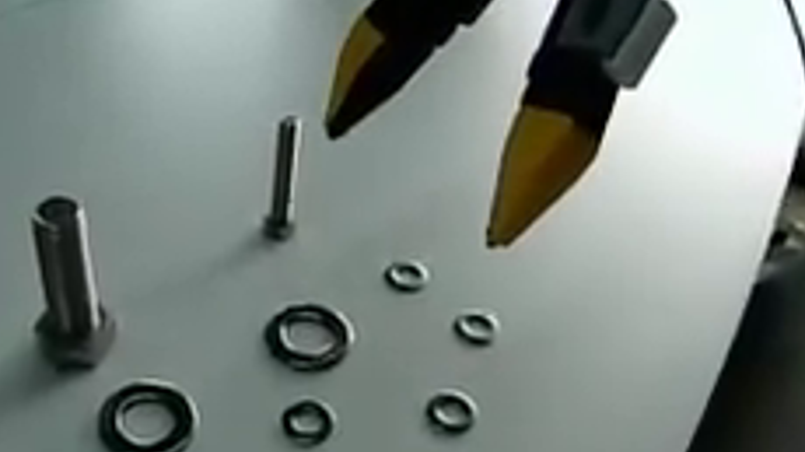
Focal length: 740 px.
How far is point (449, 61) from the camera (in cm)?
54.3
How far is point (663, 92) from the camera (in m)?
0.569
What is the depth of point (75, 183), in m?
0.368
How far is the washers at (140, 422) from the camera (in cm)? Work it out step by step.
Actual size ≈ 3.6 cm
Opposite edges: (99, 422), (197, 422)
Apparent size = 197 - 99 = 98 px
Distance from the camera = focal length * actual size / apparent size = 740 * 3.6 / 98 = 27.2 cm
